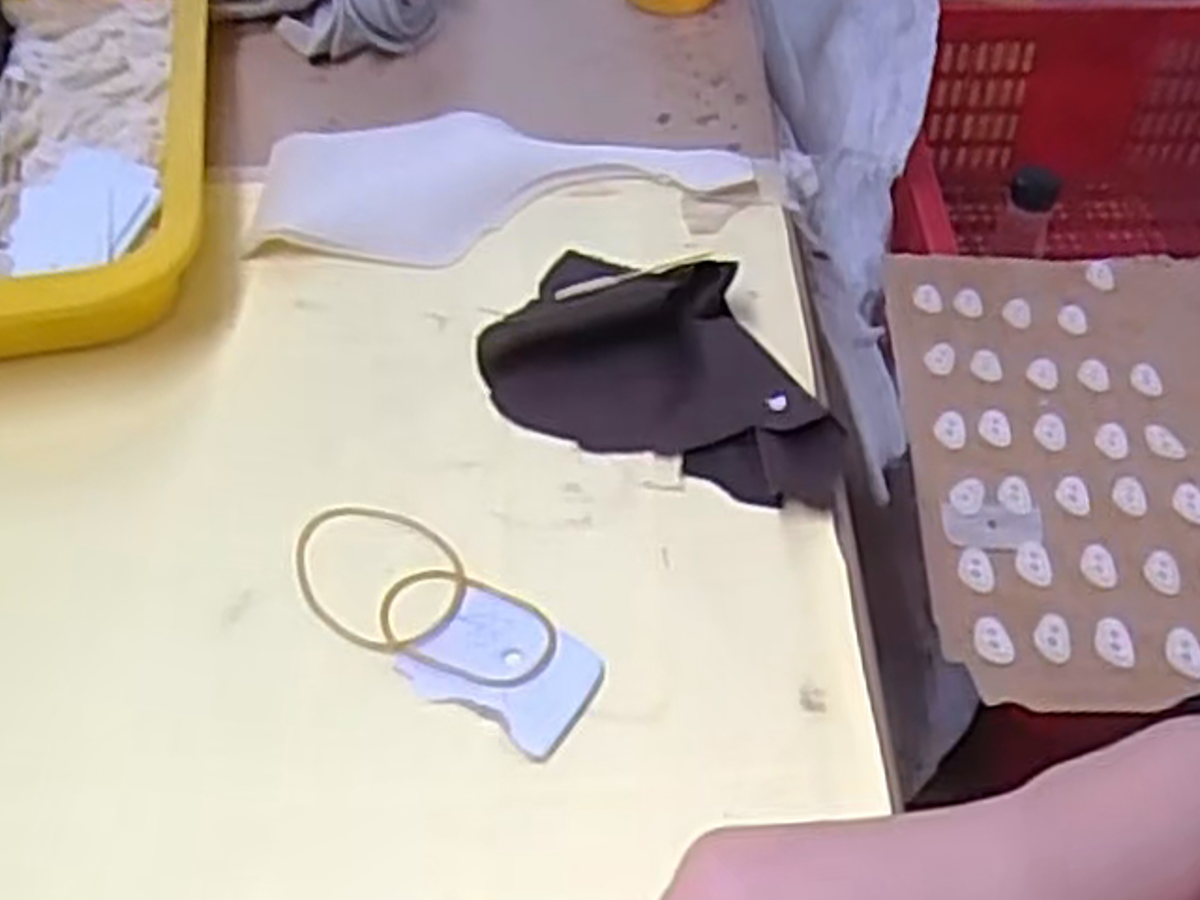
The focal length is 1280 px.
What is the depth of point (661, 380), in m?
0.438
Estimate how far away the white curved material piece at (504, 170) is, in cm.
53.4
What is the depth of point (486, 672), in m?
0.368
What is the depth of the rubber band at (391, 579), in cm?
38.8
